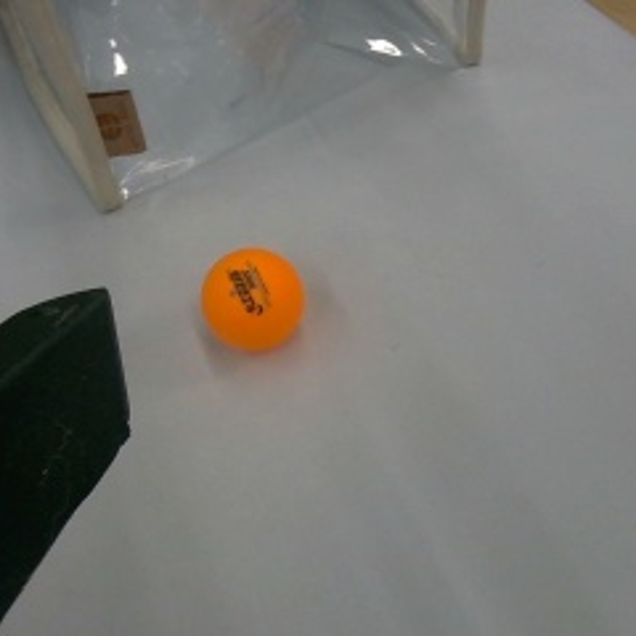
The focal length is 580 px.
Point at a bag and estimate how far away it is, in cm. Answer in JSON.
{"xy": [162, 78], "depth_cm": 32.7}
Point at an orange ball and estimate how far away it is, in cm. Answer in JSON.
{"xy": [253, 292], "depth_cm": 20.9}
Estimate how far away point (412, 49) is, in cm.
34.5
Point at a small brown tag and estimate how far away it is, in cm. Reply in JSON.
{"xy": [112, 104], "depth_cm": 23.9}
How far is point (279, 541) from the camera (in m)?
0.197
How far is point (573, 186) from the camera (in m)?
0.288
